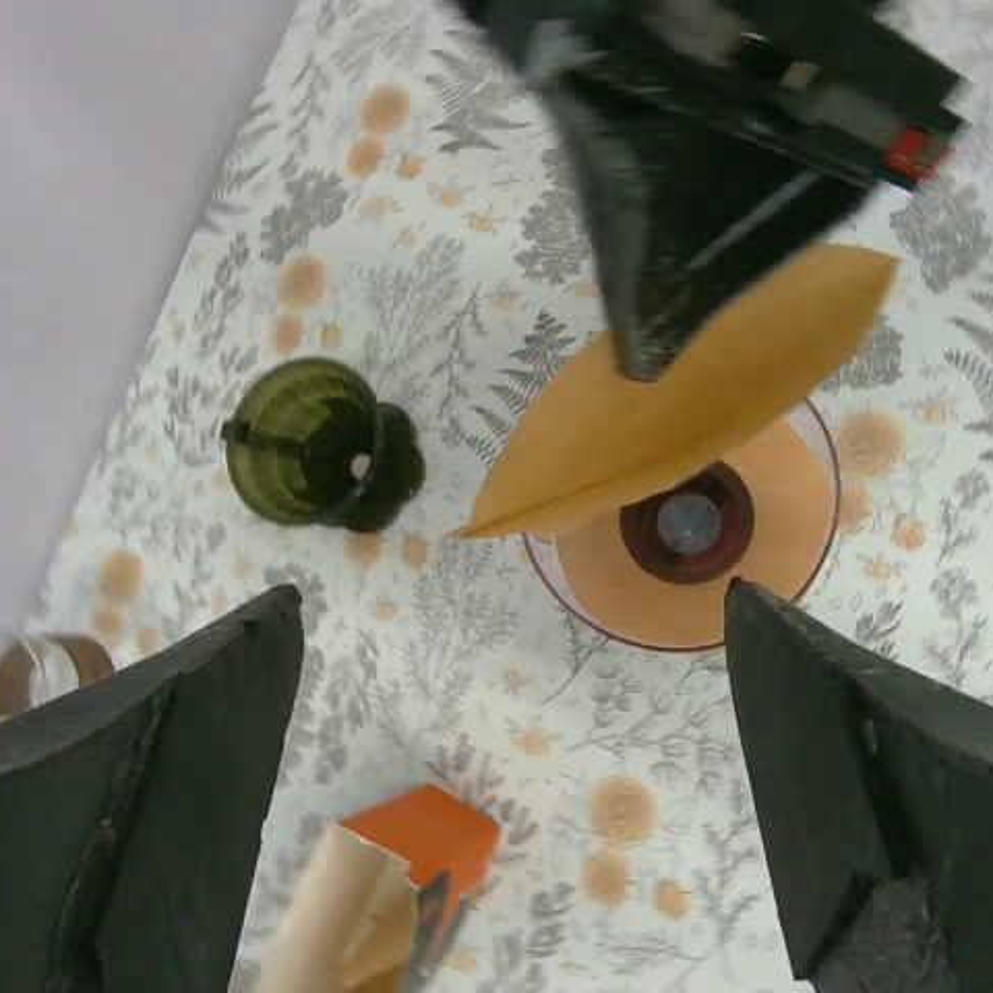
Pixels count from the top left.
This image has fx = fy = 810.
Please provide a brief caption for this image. Robotic grippers at a patterned table
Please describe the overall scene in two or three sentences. A table covered with a white cloth printed with grey plants and orange flowers is viewed from above. A dark gripper at the top holds a tan, leaf-shaped piece of paper above a round, brown-rimmed dish. A translucent green vessel and an orange box with tan paper also rest on the table, while two dark gripper fingers frame the lower part of the view.
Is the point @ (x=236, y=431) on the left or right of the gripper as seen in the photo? Left
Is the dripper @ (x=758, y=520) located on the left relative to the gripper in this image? No
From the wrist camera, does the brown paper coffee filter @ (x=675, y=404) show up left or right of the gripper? Right
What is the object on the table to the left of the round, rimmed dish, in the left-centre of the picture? A translucent green, cone-shaped vessel
